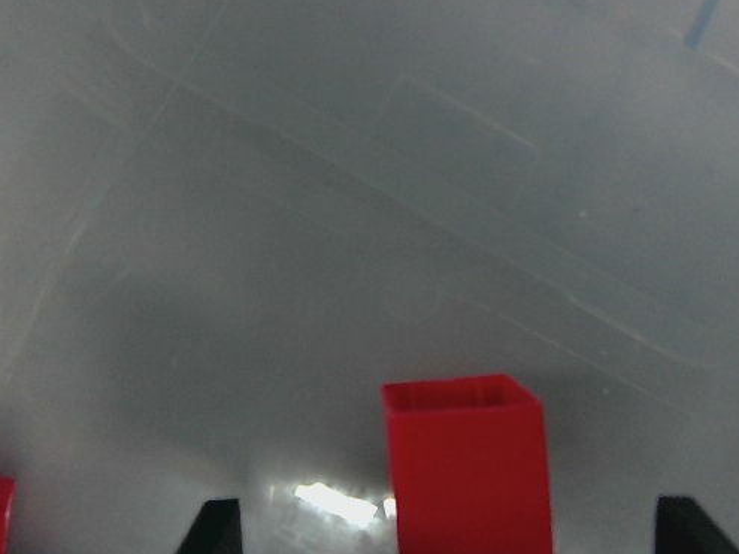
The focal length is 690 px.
[request] How distant is pixel column 138, row 391 from pixel column 169, row 539? (in m)
[reply] 0.036 m
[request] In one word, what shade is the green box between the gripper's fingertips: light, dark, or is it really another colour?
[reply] Red
[request] Distance of pixel column 521, row 477 from the lens? (in m)
[reply] 0.138 m
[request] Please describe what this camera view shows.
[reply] A red, open-topped box stands near the bottom of the view, between two dark gripper fingertips. Part of another red object shows at the left edge. The grey surface around them has faint lines and a bright reflection.
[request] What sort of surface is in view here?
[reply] A smooth, shiny grey surface
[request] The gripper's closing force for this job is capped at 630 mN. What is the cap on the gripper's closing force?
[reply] The closing force is capped at 630 mN.
[request] depth of the red block seen at column 468, row 483
(in m)
[reply] 0.138 m
[request] How far is the red block seen at column 468, row 483 from pixel column 547, row 172? (in m)
[reply] 0.076 m
